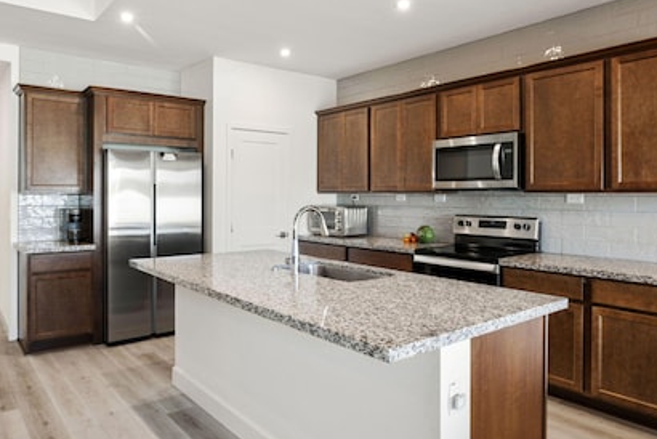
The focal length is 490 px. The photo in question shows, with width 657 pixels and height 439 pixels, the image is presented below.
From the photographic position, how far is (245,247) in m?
5.01

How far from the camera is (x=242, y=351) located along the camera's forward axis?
2.67 m

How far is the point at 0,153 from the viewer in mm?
4982

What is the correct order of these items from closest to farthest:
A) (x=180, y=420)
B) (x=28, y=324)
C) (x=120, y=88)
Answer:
(x=180, y=420) → (x=28, y=324) → (x=120, y=88)

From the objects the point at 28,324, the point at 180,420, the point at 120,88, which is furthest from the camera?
the point at 120,88

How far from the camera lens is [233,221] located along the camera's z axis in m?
4.89

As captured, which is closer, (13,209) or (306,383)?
(306,383)

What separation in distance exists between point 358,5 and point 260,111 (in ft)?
6.21

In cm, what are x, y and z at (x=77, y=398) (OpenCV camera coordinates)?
(-164, 116, 314)

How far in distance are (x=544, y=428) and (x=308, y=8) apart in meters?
2.95

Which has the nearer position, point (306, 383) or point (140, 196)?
point (306, 383)

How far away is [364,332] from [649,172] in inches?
97.3

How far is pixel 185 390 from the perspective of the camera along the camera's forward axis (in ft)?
10.6

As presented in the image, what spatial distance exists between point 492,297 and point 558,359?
60.5 inches

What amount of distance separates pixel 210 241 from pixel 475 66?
295 centimetres

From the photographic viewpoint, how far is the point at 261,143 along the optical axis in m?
5.09

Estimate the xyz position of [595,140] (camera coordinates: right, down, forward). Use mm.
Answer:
(1734, -527, 3308)

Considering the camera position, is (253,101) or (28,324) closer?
(28,324)

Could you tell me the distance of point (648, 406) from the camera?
2.90m

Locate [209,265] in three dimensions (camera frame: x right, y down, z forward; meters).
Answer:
(-0.70, 0.26, 2.82)

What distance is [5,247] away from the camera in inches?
188

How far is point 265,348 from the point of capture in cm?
248

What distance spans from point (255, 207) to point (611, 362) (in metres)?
3.30
